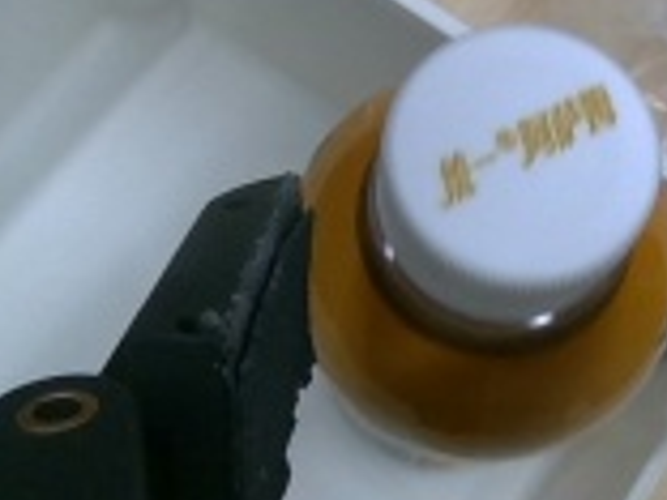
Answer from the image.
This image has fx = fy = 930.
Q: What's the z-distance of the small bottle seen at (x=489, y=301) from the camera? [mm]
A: 98
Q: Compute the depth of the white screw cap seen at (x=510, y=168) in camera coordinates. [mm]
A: 94
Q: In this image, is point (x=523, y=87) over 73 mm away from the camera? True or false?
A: True
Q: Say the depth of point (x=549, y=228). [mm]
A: 93
